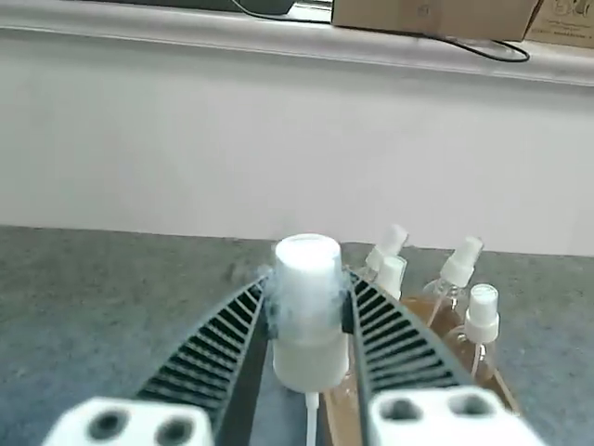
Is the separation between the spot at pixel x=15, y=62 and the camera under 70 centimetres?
Yes
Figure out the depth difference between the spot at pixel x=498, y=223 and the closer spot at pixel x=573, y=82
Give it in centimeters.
~10.7 centimetres
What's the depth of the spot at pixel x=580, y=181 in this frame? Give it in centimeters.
~53.6 centimetres
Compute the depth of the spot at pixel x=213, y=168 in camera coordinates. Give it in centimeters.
~49.5 centimetres
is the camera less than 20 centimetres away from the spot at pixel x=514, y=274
No
